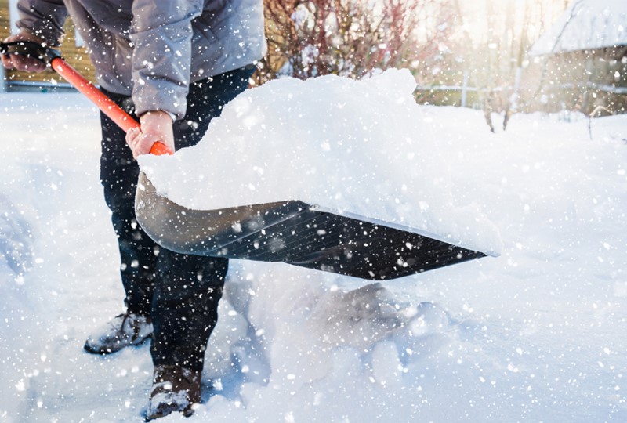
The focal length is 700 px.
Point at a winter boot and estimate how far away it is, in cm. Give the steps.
Position in the image: (120, 334)
Endpoints: (85, 348), (150, 321)
Size in the image = sqrt((150 - 85)^2 + (348 - 321)^2) = 70 px
Physical size ≈ 22.2 cm
Depth = focal length * physical size / size in the image = 700 * 22.2 / 70 = 222.0 cm
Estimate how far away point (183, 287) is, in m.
1.84
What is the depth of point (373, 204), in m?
1.47
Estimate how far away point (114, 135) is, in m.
2.05
